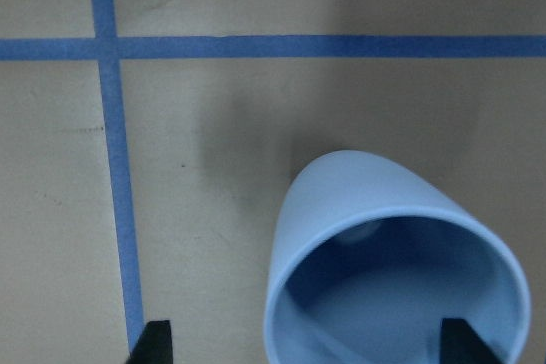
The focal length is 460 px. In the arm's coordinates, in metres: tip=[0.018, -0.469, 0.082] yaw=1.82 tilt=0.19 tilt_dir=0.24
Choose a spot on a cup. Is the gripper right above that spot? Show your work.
Cup: pixel (364, 299)
Spot straight below the gripper: (296, 223)
Error right in the image ≈ 0.026 m
Error up in the image ≈ -0.014 m
Image right, in the arm's axes = (cos(yaw), sin(yaw)) = (cos(1.82), sin(1.82)) = (-0.247, 0.969)
Image up, in the arm's axes = (-sin(yaw), cos(yaw)) = (-0.969, -0.247)
Move = error right * image right + error up * image up = 0.026 * (-0.247, 0.969) + (-0.014) * (-0.969, -0.247) = (0.007, 0.029) m
Target = tip + move = (0.018, -0.469) + (0.007, 0.029) = (0.025, -0.440) m
Distance to move = sqrt(0.007^2 + 0.029^2) = 0.030 m
Lined up (within 0.02 m)? 0.030 >= 0.02, so no
